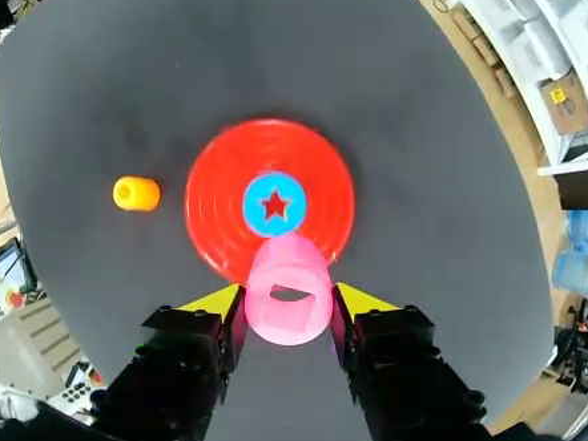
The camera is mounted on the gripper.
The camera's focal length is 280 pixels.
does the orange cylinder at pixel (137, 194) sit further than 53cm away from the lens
no
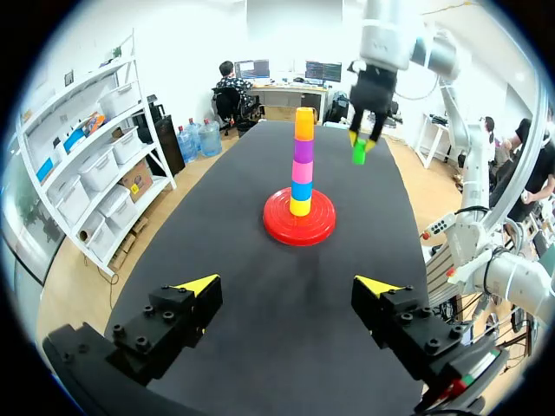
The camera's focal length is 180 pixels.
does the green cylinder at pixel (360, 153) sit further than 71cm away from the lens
no
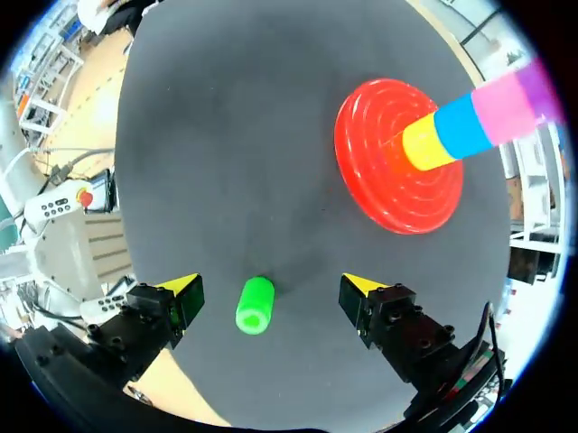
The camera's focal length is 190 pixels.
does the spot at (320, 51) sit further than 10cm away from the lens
yes
